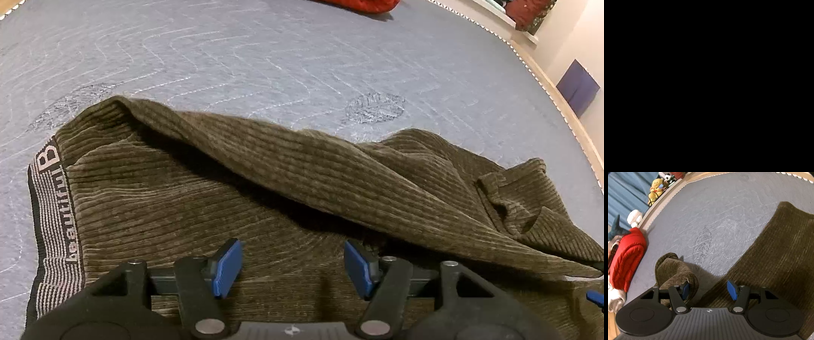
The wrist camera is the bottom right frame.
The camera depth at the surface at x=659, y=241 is 21.4 inches.
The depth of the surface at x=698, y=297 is 8.6 inches.
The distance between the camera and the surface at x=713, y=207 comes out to 14.4 inches.
